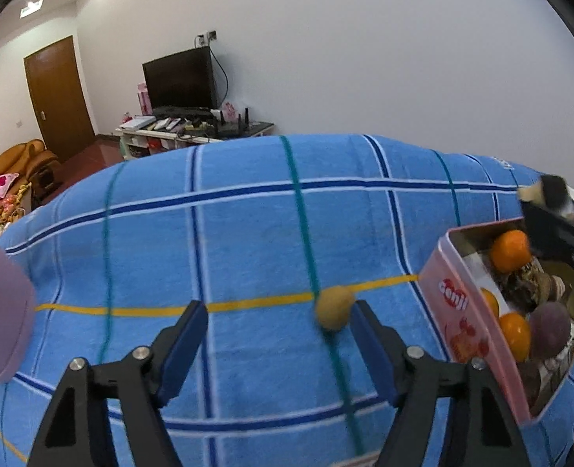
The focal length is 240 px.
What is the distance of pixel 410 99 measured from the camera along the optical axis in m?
0.90

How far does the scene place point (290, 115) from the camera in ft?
4.22

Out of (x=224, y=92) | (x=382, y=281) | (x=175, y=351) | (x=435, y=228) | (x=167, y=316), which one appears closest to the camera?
(x=175, y=351)

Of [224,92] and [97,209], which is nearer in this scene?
[97,209]

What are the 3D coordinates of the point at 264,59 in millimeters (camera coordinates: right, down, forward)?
(-120, -999, 1116)

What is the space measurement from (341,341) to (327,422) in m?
0.05

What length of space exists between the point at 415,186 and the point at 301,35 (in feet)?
4.04

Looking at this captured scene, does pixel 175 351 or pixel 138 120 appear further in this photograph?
pixel 138 120

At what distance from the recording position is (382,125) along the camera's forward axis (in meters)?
1.06

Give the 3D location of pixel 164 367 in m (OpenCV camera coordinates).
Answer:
(-0.041, 0.044, 0.063)

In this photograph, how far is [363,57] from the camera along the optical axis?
34.68 inches

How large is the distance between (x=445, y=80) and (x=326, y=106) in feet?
2.12

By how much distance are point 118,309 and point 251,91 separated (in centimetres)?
148.5

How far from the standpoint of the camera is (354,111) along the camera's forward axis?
3.587ft

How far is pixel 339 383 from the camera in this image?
0.12 meters

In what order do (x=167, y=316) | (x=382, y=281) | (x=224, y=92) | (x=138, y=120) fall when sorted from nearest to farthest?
(x=167, y=316) → (x=382, y=281) → (x=224, y=92) → (x=138, y=120)

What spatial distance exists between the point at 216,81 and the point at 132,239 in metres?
1.60

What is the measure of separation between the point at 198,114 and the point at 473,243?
64.03 inches

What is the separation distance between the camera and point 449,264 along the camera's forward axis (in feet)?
0.43

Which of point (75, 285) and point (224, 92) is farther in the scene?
point (224, 92)

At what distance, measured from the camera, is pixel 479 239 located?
6.47 inches

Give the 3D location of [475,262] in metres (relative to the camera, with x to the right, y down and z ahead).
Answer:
(0.180, 0.025, 0.175)

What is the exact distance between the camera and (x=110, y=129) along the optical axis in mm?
2528
